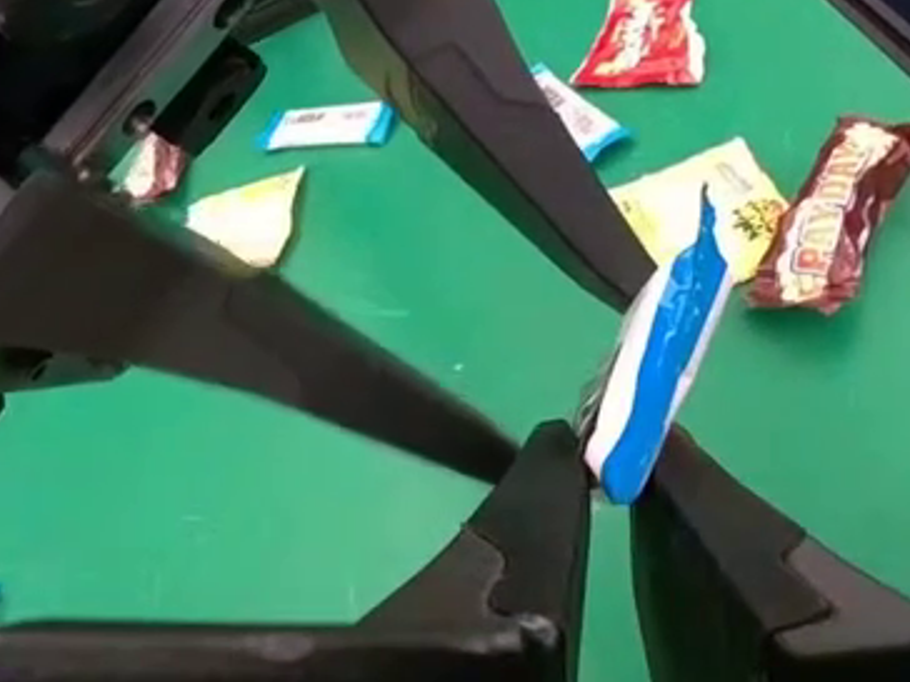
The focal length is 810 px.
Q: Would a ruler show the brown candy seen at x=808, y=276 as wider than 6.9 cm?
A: No.
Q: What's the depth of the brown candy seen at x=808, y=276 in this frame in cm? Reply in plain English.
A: Relative to the camera, the brown candy seen at x=808, y=276 sits at a depth of 29.4 cm.
